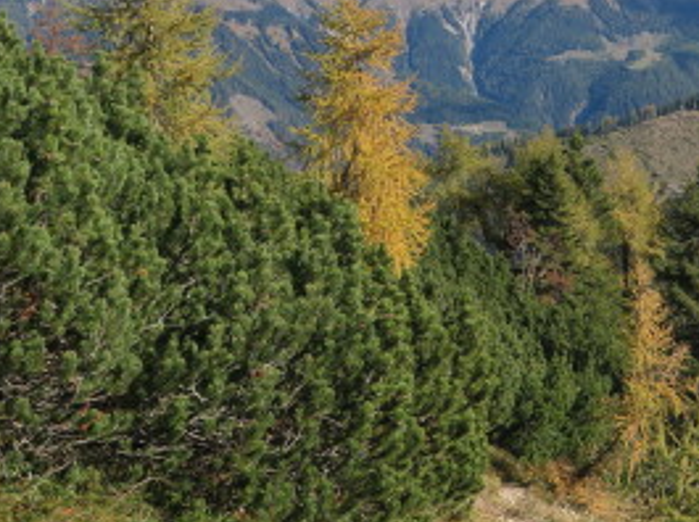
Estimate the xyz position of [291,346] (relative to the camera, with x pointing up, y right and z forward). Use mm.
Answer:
(-1382, -876, 14788)

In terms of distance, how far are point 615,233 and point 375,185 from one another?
23.5 meters

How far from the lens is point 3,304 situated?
11977mm

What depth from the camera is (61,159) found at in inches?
492

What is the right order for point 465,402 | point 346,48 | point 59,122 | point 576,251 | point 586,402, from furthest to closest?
point 576,251 > point 586,402 > point 346,48 > point 465,402 > point 59,122

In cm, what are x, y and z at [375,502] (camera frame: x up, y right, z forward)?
(-451, 55, 1692)

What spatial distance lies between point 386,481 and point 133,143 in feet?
24.9

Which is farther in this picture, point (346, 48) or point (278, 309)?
point (346, 48)

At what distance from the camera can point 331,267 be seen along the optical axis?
15911 mm

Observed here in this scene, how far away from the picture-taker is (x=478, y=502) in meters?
25.5

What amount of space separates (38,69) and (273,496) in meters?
7.86

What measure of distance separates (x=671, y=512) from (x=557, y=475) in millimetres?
6161

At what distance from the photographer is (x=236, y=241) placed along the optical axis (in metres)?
14.9

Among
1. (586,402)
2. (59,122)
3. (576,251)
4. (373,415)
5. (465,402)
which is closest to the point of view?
(59,122)

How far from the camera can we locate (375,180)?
26.9 meters

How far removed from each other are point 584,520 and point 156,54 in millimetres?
20788

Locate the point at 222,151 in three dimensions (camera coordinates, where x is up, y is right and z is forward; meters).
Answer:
(2.49, -2.77, 20.94)

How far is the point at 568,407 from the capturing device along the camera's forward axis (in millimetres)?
31596

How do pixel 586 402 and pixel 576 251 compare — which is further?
pixel 576 251

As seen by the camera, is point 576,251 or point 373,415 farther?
point 576,251

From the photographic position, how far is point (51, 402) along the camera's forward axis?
12.8 m

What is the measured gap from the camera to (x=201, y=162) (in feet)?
55.9

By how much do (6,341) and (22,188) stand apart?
1.93 m
